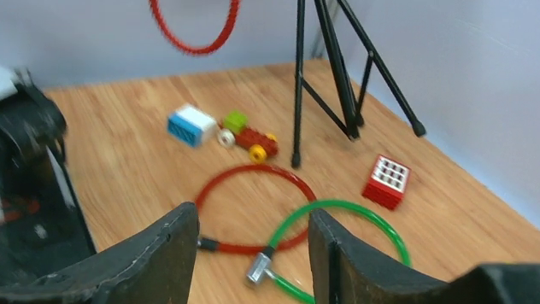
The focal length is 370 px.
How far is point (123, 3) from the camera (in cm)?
69.2
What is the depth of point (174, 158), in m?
0.60
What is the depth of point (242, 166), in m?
0.61
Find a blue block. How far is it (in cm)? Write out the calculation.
Location: (188, 132)
Edges: (168, 120), (201, 141)
Apparent span = √((201 − 168)² + (141 − 120)²) = 39 px
Actual span ≈ 6.7 cm
Distance = focal length × actual span ÷ apparent span = 370 × 6.7 ÷ 39 = 63.6 cm
